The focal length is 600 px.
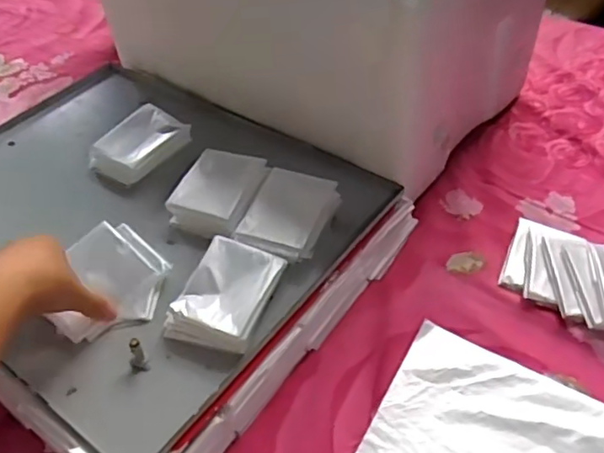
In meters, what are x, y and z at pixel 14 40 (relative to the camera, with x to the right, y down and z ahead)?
(-0.432, -0.280, 0.907)

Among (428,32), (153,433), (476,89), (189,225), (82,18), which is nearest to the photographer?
(153,433)

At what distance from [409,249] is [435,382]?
138mm

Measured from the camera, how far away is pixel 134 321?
48.5cm

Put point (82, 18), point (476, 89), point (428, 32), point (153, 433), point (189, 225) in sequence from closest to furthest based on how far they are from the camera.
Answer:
point (153, 433)
point (428, 32)
point (189, 225)
point (476, 89)
point (82, 18)

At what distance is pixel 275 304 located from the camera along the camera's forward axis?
18.75 inches

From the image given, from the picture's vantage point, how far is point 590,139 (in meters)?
0.65

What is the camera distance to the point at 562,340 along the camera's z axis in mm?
483

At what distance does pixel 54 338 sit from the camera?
479 millimetres

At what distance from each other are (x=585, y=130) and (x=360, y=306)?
14.00 inches

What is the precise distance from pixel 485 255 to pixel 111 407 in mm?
345

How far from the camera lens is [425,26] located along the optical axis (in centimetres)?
45.8

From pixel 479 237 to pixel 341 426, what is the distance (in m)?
0.23

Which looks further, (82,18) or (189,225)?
(82,18)

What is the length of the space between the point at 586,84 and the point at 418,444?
0.51 metres

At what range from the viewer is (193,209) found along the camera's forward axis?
0.53 metres

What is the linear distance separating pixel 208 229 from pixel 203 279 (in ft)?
0.20

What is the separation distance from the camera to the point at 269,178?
0.55 m

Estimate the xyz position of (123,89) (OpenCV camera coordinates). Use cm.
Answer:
(-21.5, -16.5, 72.2)

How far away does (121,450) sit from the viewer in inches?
15.93

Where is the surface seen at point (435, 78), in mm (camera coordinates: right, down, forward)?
(113, -126, 504)

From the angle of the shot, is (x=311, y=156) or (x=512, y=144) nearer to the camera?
(x=311, y=156)

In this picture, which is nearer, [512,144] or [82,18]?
[512,144]
